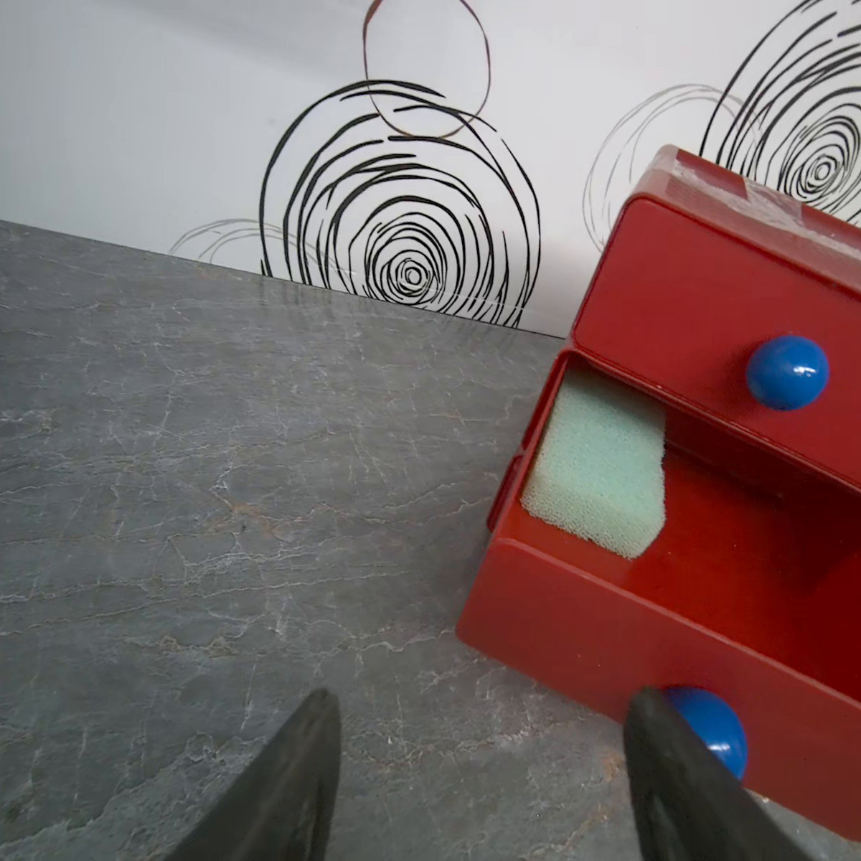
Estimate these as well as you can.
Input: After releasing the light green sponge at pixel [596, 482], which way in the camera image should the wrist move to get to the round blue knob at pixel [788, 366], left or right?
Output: right
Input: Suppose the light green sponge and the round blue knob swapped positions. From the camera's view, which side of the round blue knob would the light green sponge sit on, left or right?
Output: right
